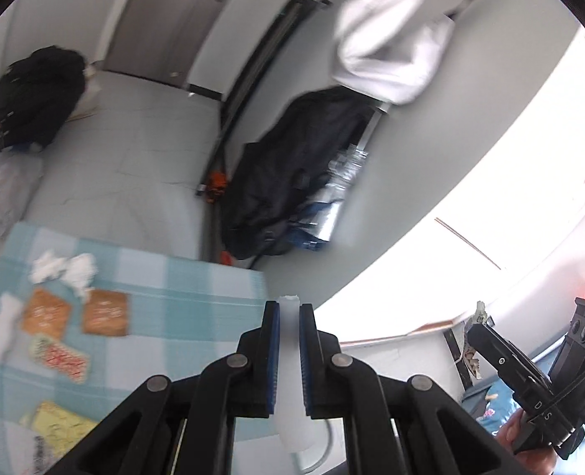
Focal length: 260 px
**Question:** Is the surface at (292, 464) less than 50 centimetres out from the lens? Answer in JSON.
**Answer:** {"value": true}

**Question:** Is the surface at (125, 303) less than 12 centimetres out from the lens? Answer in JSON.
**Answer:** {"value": false}

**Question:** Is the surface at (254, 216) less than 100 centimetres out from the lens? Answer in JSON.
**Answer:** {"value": true}

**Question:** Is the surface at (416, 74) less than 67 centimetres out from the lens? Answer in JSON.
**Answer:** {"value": true}

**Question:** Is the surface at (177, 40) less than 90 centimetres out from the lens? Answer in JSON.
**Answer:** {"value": false}

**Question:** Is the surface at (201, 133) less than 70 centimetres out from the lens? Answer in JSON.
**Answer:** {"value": false}

